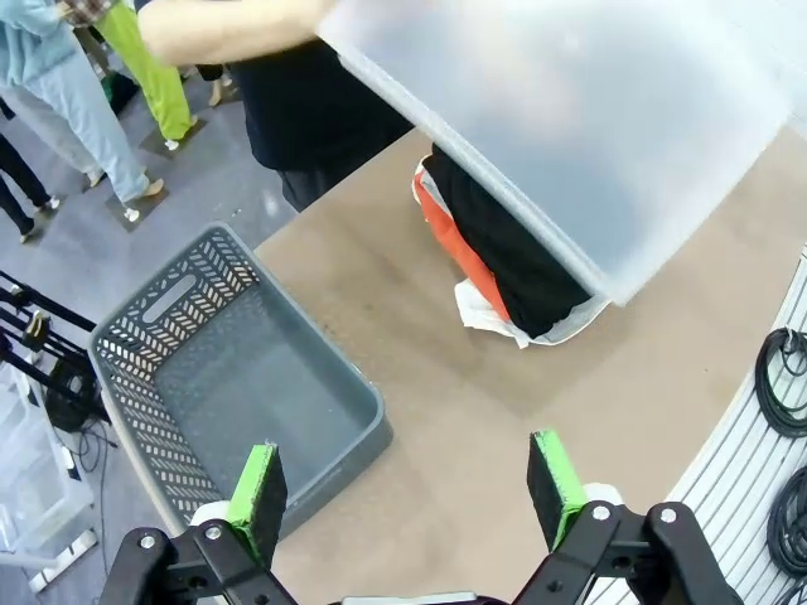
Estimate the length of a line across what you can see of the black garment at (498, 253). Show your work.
True size ≈ 18.7 cm
Edges: (440, 191), (561, 319)
Apparent size = sqrt((561 - 440)^2 + (319 - 191)^2) = 176 px
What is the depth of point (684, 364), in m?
0.464
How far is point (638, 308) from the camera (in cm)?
50.3
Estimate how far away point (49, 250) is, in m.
1.973
